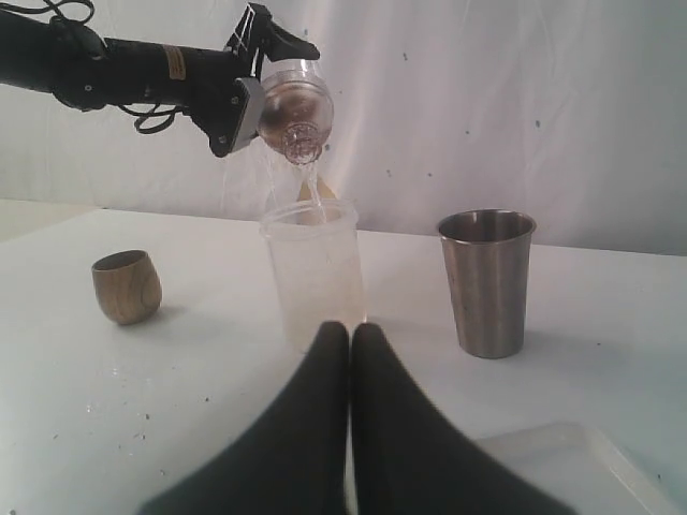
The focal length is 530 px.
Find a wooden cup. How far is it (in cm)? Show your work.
Location: (125, 276)
Edge pixels: (116, 253), (139, 321)
Size in the image = sqrt((139 - 116)^2 + (321 - 253)^2) = 72 px
Actual size: about 9.6 cm
Distance from the camera = focal length * actual size / size in the image = 530 * 9.6 / 72 = 70.7 cm
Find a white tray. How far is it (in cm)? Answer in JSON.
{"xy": [571, 460], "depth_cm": 37.2}
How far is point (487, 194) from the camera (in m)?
0.797
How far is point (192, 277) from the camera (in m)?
0.835
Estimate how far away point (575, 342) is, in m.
0.510
